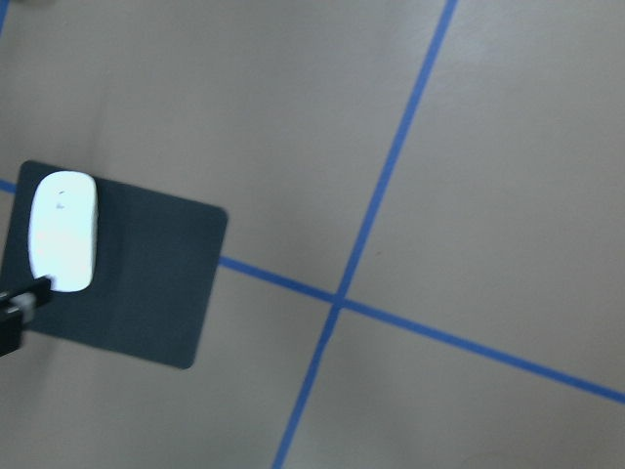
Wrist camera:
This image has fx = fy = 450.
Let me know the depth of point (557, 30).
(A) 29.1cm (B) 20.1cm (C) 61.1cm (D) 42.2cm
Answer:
(D) 42.2cm
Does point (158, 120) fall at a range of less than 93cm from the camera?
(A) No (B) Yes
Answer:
(B) Yes
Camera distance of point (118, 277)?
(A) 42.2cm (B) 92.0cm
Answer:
(A) 42.2cm
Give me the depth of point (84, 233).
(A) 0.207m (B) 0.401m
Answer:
(B) 0.401m
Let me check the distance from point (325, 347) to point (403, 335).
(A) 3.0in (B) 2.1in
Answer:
(A) 3.0in
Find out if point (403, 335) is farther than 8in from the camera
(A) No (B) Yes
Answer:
(B) Yes
